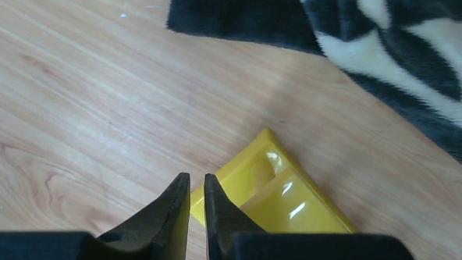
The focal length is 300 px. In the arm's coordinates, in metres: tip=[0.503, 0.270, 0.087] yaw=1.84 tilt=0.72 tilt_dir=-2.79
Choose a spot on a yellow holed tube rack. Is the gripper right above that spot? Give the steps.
Yellow holed tube rack: pixel (263, 181)
Spot straight below the gripper: (207, 155)
Offset right in the picture ≈ 0.037 m
Offset up in the picture ≈ -0.012 m
Picture right, in the arm's axes = (cos(yaw), sin(yaw)) = (cos(1.84), sin(1.84)) = (-0.266, 0.964)
Picture up, in the arm's axes = (-sin(yaw), cos(yaw)) = (-0.964, -0.266)
Move = offset right × picture right + offset up × picture up = 0.037 × (-0.266, 0.964) + (-0.012) × (-0.964, -0.266) = (0.002, 0.039) m
Target = tip + move = (0.503, 0.270) + (0.002, 0.039) = (0.505, 0.309) m
Length of the move = √(0.002² + 0.039²) = 0.039 m
Lined up (within 0.02 m)? 0.039 ≥ 0.02, so no
